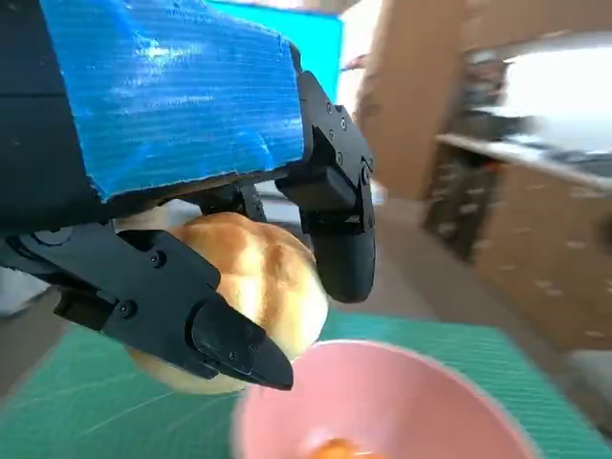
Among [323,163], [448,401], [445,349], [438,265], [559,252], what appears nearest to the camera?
[323,163]

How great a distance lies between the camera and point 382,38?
338.4 cm

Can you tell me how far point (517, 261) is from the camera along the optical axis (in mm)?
2249

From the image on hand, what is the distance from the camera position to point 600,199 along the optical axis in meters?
1.787

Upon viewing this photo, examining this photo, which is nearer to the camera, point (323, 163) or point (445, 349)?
point (323, 163)

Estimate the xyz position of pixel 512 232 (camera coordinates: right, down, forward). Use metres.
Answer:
(1.294, 0.006, 2.328)

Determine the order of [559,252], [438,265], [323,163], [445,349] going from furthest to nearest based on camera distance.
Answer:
[438,265]
[559,252]
[445,349]
[323,163]

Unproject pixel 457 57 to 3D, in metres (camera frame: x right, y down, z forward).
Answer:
(1.344, -1.533, 3.274)

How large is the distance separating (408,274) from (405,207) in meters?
1.348

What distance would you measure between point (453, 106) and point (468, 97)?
140 millimetres

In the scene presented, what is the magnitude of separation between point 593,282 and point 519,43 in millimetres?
1739

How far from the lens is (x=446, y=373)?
304mm

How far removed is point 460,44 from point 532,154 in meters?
1.394

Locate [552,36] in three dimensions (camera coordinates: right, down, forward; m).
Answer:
(1.515, -1.195, 2.273)

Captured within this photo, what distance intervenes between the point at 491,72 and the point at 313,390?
3.570m

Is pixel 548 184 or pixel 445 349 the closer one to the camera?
pixel 445 349

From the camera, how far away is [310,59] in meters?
1.280

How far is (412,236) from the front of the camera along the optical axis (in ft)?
10.763

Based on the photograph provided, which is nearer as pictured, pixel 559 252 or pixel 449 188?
pixel 559 252

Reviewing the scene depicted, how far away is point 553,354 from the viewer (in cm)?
184.4

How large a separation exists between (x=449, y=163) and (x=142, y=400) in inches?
130.10

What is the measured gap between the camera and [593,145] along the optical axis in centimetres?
226.1

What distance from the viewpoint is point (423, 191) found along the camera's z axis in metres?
3.671
